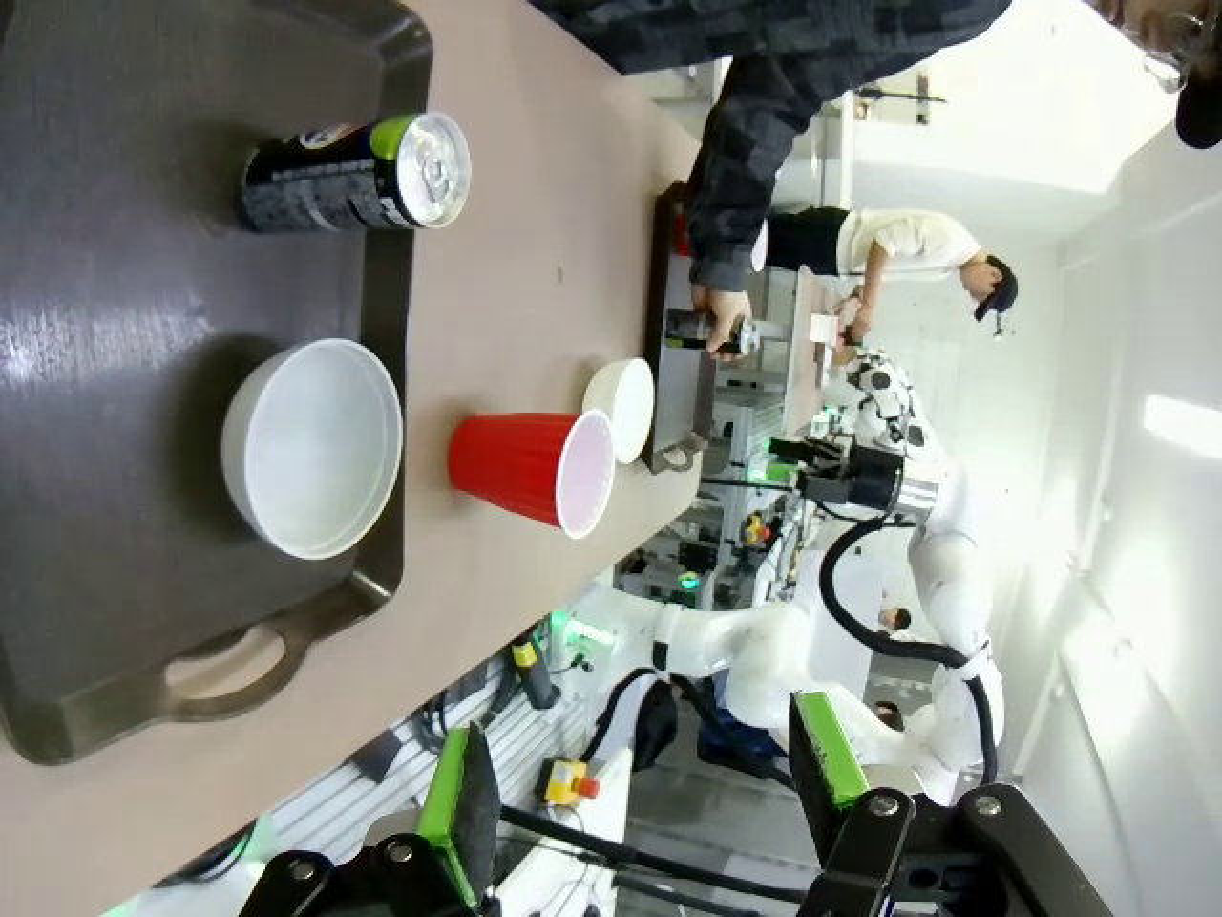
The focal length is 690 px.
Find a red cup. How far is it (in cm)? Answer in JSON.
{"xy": [541, 467], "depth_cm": 48.3}
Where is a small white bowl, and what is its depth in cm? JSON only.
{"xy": [621, 386], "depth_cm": 70.2}
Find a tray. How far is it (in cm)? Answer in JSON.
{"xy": [142, 304], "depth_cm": 26.2}
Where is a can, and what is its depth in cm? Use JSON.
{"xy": [392, 172], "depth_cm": 25.1}
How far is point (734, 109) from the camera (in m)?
0.689
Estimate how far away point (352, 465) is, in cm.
38.2
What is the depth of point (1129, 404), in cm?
291.8
